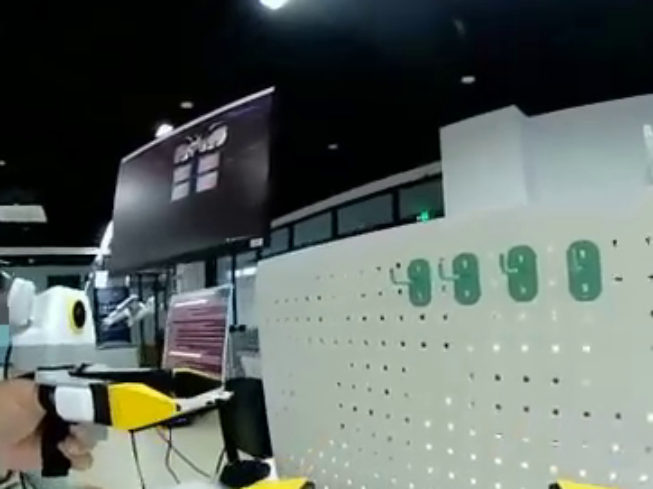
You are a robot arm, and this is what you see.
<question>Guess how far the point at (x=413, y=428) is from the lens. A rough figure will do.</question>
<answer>34cm</answer>
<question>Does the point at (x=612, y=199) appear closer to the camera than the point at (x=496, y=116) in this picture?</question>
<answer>Yes</answer>
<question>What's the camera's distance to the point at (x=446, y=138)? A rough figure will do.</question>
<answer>308cm</answer>
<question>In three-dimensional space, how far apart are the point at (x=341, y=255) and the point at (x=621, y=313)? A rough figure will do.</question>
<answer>30cm</answer>
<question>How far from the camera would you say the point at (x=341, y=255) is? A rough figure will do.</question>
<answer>44cm</answer>
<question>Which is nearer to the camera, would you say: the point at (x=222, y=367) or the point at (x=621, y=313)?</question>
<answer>The point at (x=621, y=313)</answer>
